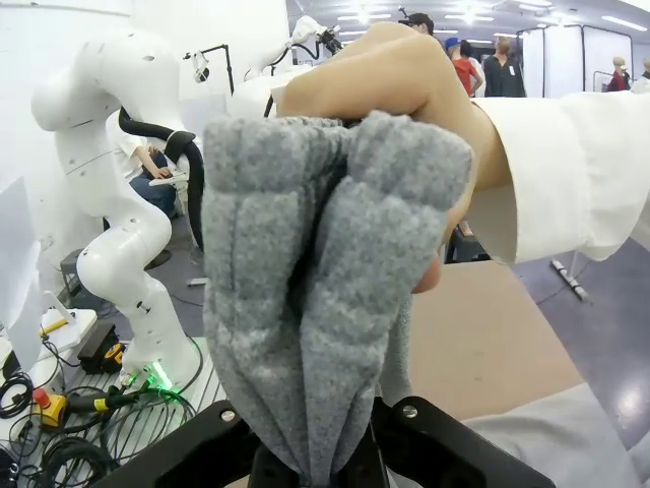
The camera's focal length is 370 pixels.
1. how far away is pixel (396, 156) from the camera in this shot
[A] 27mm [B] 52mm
B
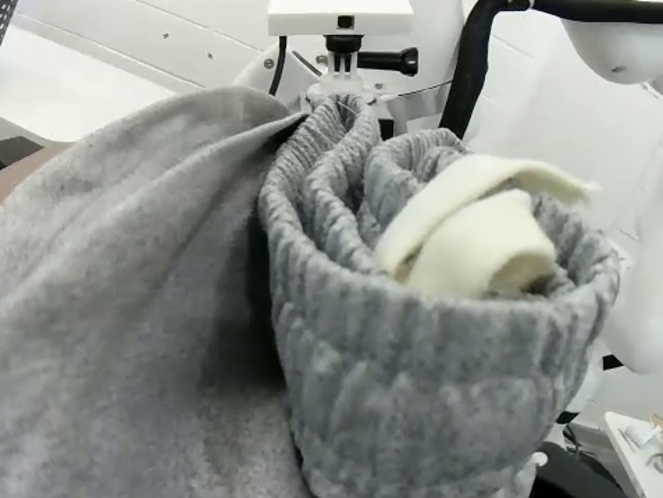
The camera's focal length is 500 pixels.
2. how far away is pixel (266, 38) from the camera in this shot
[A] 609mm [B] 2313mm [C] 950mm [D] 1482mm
D
